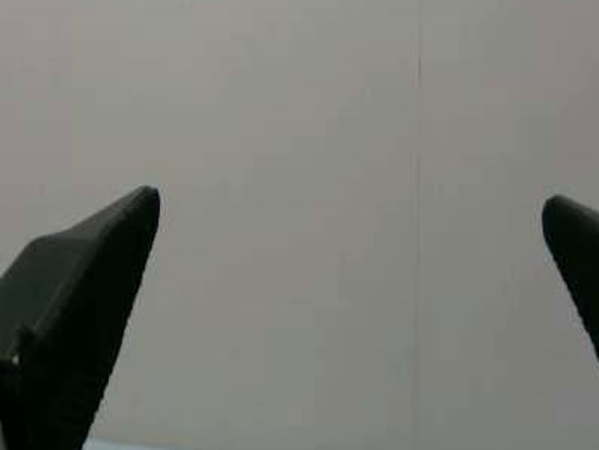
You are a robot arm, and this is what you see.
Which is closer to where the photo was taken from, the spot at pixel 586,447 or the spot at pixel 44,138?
The spot at pixel 586,447

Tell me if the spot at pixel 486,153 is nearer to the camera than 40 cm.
No

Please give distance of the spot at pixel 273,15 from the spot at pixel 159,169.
30.2 cm

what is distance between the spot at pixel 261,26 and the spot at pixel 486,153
44.3 cm

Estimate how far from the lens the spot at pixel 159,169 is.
91.1 cm

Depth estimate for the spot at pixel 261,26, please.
90.6 cm

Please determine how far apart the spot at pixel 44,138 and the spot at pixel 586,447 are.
104.9 cm

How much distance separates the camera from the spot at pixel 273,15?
90.4 cm

